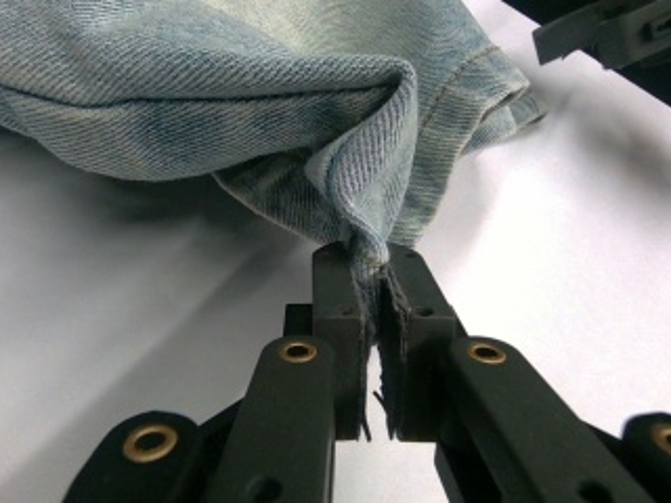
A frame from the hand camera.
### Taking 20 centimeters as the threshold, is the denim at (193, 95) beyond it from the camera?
nope

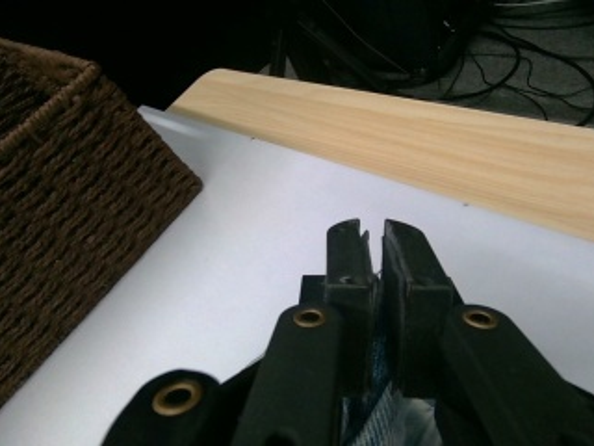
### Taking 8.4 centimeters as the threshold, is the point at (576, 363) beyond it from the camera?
yep

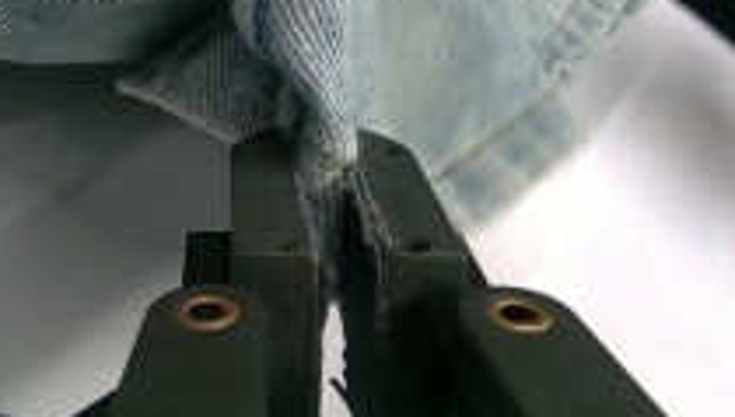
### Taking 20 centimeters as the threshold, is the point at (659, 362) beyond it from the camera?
yep

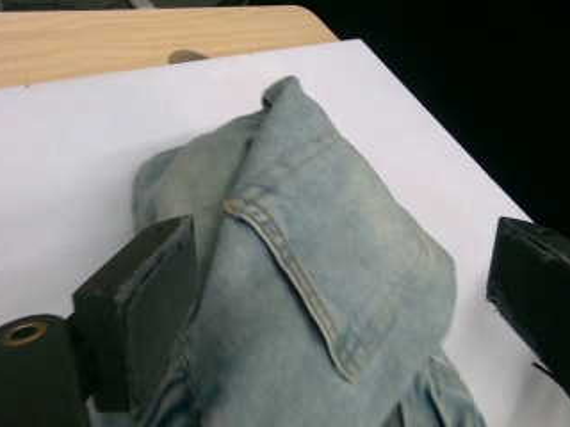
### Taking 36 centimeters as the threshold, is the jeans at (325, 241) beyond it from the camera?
nope

